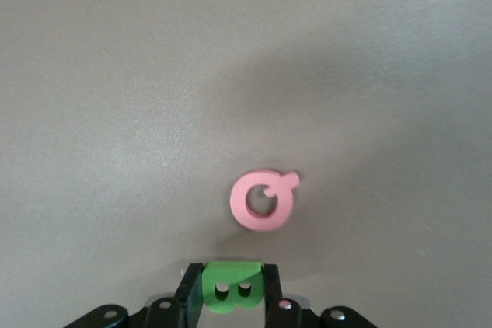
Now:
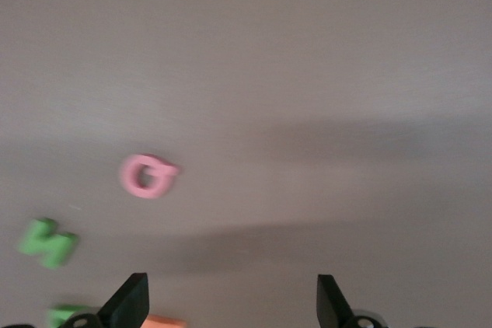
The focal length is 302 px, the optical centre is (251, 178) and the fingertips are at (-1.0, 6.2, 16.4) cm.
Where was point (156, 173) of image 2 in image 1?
[274, 191]
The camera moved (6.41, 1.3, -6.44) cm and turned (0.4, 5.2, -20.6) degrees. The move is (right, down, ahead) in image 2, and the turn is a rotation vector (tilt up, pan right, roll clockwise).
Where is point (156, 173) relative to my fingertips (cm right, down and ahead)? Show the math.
Same point in image 1: (274, 191)
Lens distortion: small
Corrected for the turn = (274, 191) rotated by (-0.4, -5.2, 20.6) degrees = (241, 195)
Parallax in x = 241 - 156 = 85 px
Pixels from centre = 241 - 251 = -10 px
Depth = (focal length * move right - pixels from centre * move ahead) / parallax = (302 * 6.41 - (-10) * (-6.44)) / 85 = (1935.82 - 64.4) / 85 = 1871.42 / 85 = 22.0 cm
Right of the camera = (x - centre x) * depth / focal length = (156 - 251) * 22.0 / 302 = -6.9 cm
Down from the camera = (y - centre y) * depth / focal length = (173 - 178) * 22.0 / 302 = -0.4 cm
Offset = (right, down, depth) - fingertips = (-6.9, -0.4, 22.0) - (-1.0, 6.2, 16.4) = (-5.9, -6.6, 5.6) cm
Between the fingers? no
